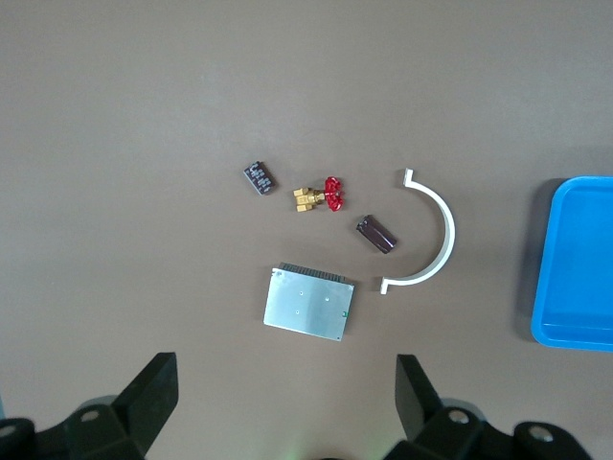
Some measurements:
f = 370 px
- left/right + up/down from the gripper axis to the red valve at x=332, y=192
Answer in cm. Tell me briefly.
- Move 4.4 centimeters right and 9.0 centimeters up.
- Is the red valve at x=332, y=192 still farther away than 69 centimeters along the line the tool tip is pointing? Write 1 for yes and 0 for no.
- 0
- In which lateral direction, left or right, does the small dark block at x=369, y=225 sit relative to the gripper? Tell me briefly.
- Easy: right.
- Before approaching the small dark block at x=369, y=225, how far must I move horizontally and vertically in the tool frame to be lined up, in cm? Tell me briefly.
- Move 10.1 centimeters right and 3.9 centimeters up.
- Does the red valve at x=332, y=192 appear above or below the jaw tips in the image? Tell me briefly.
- In the image, the red valve at x=332, y=192 is above the jaw tips.
